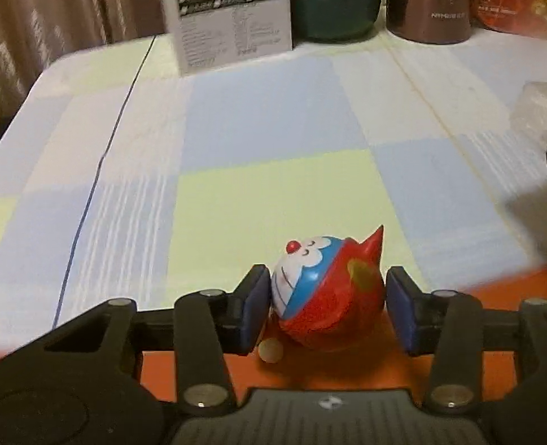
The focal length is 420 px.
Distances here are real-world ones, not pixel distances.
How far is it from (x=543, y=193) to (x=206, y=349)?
278 millimetres

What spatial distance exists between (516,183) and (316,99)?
0.193 metres

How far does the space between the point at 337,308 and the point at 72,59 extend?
21.34 inches

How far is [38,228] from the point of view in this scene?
29.0 centimetres

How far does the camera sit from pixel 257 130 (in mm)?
349

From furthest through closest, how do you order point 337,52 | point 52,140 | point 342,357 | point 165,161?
point 337,52 → point 52,140 → point 165,161 → point 342,357

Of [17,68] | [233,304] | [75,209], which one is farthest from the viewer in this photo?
[17,68]

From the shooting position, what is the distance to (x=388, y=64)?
413 millimetres

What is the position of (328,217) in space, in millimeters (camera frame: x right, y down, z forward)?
(35, -3, 272)

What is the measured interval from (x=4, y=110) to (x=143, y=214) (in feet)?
4.917

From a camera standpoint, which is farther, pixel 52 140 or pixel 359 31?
pixel 359 31

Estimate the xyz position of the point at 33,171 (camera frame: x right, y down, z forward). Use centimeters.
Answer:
(-22.2, -3.9, 34.1)

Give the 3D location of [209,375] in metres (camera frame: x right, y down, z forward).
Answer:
(-0.012, 0.028, 0.073)

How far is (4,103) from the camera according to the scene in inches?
52.94

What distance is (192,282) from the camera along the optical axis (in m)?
0.248

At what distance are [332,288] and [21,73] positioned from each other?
5.236ft

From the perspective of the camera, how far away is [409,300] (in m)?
0.111

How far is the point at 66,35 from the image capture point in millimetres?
1224

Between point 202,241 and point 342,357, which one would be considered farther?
point 202,241

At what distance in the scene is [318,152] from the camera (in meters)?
0.319

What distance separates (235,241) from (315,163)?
9.0cm

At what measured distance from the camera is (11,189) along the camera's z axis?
326 millimetres

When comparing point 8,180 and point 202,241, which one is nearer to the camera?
point 202,241
